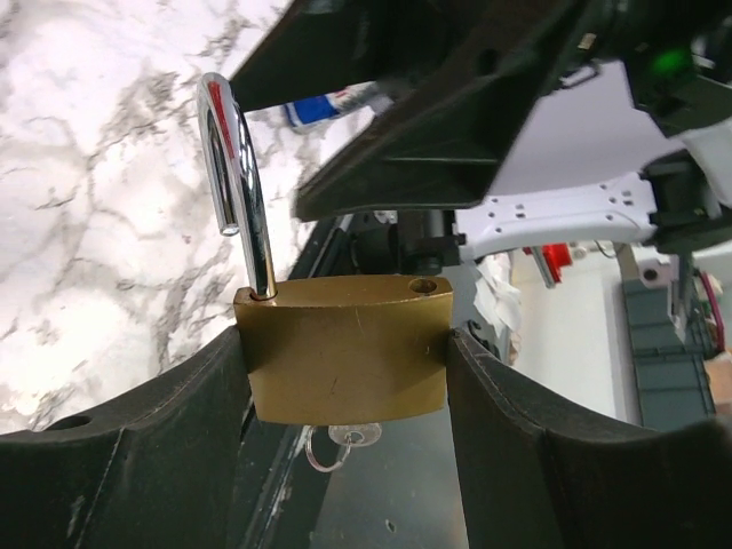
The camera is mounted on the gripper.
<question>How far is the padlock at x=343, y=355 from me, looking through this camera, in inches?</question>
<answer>5.4 in</answer>
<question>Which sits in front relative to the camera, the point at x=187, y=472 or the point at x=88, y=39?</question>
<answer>the point at x=187, y=472</answer>
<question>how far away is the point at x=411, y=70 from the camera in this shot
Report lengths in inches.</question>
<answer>8.1 in</answer>
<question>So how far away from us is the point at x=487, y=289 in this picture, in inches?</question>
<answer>38.0 in</answer>
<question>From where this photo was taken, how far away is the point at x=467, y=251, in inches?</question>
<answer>18.9 in</answer>
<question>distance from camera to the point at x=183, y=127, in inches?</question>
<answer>15.6 in</answer>
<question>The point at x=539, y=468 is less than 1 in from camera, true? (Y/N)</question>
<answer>N</answer>
